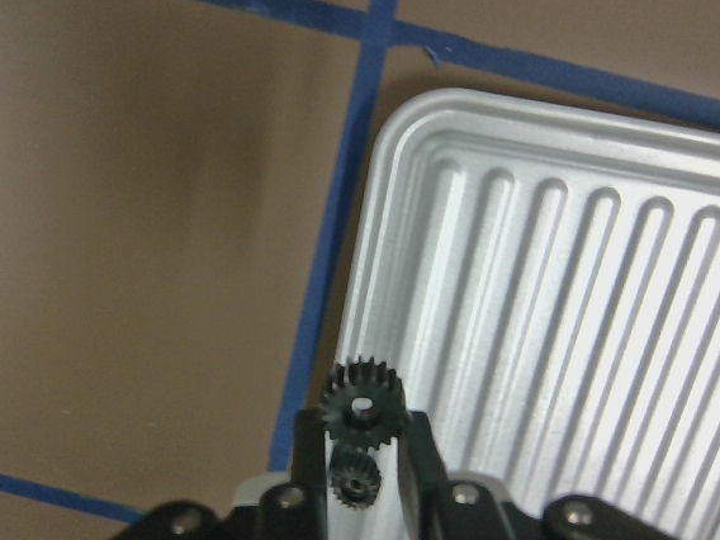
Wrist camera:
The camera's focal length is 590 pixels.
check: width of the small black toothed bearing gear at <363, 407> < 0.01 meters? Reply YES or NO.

NO

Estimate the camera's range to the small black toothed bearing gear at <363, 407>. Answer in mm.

151 millimeters.

